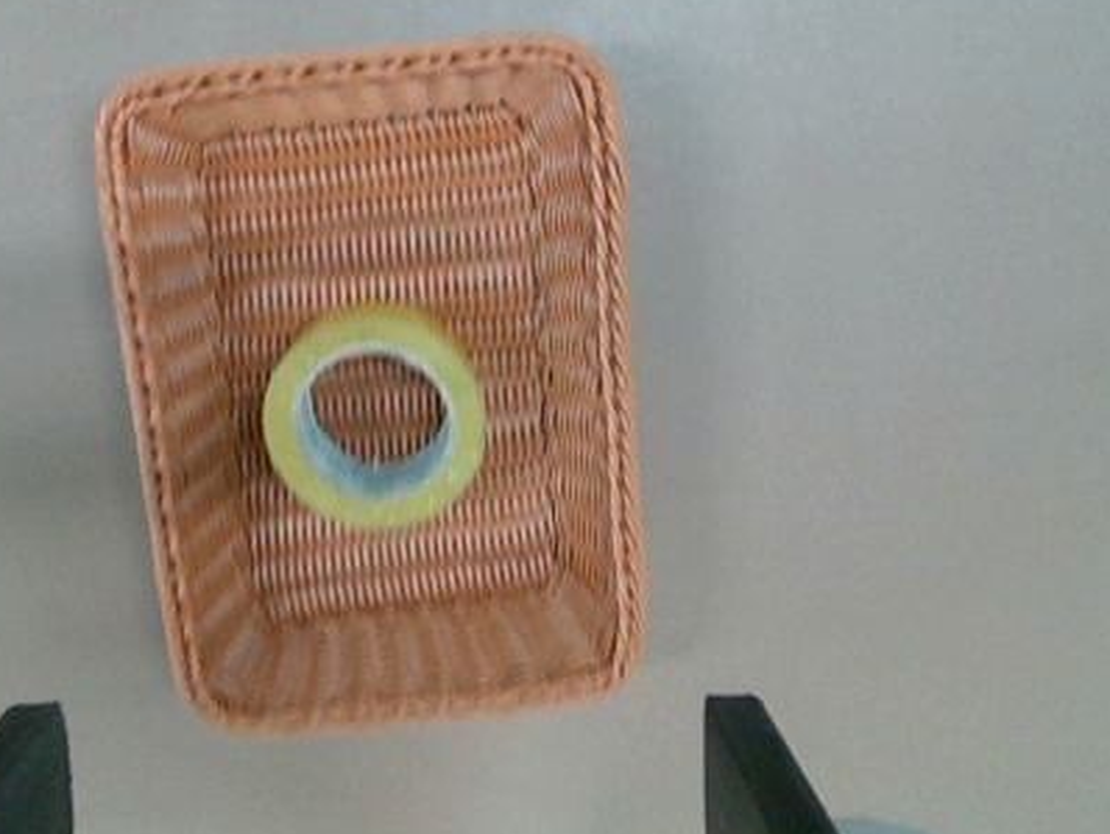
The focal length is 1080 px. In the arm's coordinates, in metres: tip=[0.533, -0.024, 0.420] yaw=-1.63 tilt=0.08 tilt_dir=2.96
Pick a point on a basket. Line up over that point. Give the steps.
Basket: pixel (436, 179)
Going straight down, the gripper lands at: (438, 283)
Error right in the image ≈ 0.000 m
Error up in the image ≈ 0.055 m
Image right, in the arm's axes = (cos(yaw), sin(yaw)) = (cos(-1.63), sin(-1.63)) = (-0.059, -0.998)
Image up, in the arm's axes = (-sin(yaw), cos(yaw)) = (0.998, -0.059)
Move = error right * image right + error up * image up = 0.000 * (-0.059, -0.998) + 0.055 * (0.998, -0.059) = (0.055, -0.003) m
Goal = tip + move = (0.533, -0.024) + (0.055, -0.003) = (0.588, -0.027) m
Length of the move = sqrt(0.055^2 + (-0.003)^2) = 0.055 m
Lined up before the move (within 0.02 m)? 0.055 >= 0.02, so no
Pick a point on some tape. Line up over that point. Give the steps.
Tape: pixel (375, 495)
Going straight down, the gripper lands at: (438, 283)
Error right in the image ≈ -0.033 m
Error up in the image ≈ -0.105 m
Image right, in the arm's axes = (cos(yaw), sin(yaw)) = (cos(-1.63), sin(-1.63)) = (-0.059, -0.998)
Image up, in the arm's axes = (-sin(yaw), cos(yaw)) = (0.998, -0.059)
Move = error right * image right + error up * image up = -0.033 * (-0.059, -0.998) + (-0.105) * (0.998, -0.059) = (-0.103, 0.039) m
Goal = tip + move = (0.533, -0.024) + (-0.103, 0.039) = (0.430, 0.015) m
Length of the move = sqrt((-0.103)^2 + 0.039^2) = 0.110 m
Lined up before the move (within 0.02 m)? 0.110 >= 0.02, so no
